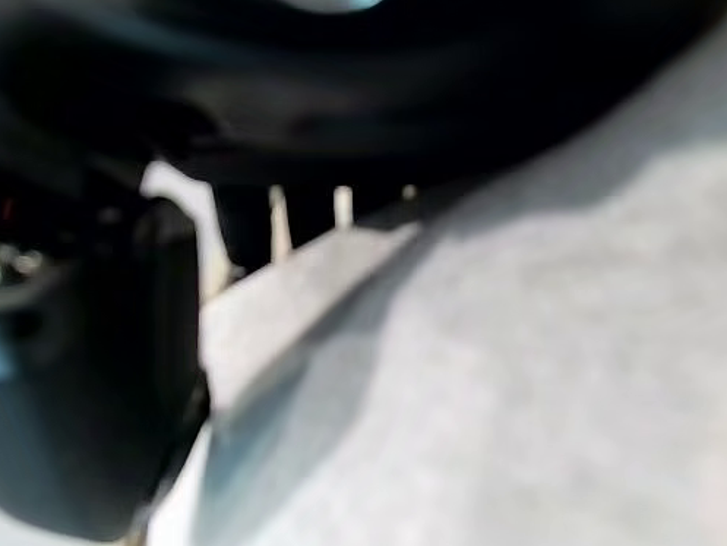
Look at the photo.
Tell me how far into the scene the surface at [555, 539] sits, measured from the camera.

5.1cm

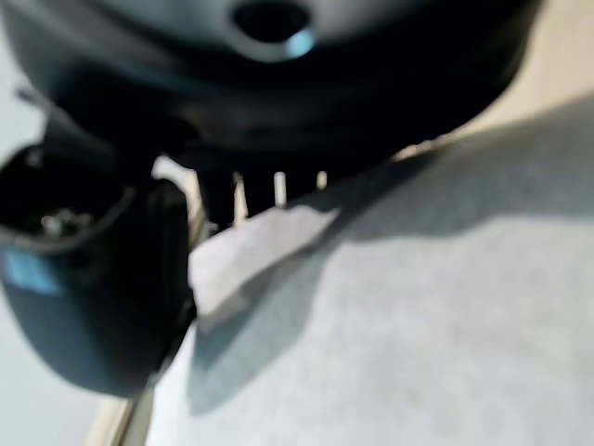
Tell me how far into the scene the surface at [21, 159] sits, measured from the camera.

6.1cm

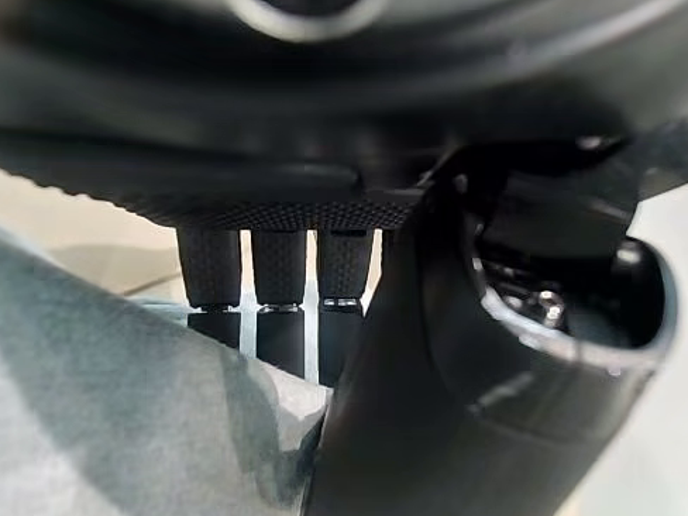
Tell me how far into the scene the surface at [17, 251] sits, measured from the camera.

7.5cm

